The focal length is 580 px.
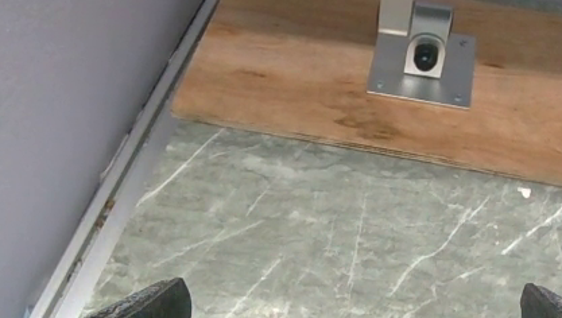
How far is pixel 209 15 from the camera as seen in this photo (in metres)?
0.677

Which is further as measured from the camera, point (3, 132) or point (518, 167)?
point (518, 167)

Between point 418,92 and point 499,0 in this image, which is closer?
point 418,92

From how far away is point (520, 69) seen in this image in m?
0.567

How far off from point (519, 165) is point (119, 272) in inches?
13.80

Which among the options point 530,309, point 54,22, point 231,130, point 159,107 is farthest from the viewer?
point 159,107

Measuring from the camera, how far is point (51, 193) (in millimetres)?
507

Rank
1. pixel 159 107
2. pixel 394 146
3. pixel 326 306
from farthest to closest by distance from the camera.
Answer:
pixel 159 107 → pixel 394 146 → pixel 326 306

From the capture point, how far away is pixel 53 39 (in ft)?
1.583

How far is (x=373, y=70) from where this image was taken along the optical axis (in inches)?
22.46

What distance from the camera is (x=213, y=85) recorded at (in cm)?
57.4

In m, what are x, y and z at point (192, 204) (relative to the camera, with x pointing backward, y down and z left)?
(-0.512, 0.039, 0.073)

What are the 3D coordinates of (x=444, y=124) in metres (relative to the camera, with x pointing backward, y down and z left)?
(-0.531, -0.032, -0.151)

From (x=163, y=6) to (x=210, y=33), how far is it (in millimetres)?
58

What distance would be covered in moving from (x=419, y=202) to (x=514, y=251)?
90mm

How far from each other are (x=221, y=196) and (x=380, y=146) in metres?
0.146

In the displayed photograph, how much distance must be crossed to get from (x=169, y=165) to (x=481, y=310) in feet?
0.974

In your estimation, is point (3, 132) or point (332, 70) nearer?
point (3, 132)

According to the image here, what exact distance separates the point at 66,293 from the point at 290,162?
21.2cm

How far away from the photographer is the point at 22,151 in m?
0.468

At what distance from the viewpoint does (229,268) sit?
1.545 ft

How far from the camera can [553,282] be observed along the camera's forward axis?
440 millimetres

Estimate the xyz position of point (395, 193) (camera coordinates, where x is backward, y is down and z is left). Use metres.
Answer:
(-0.503, 0.030, -0.101)
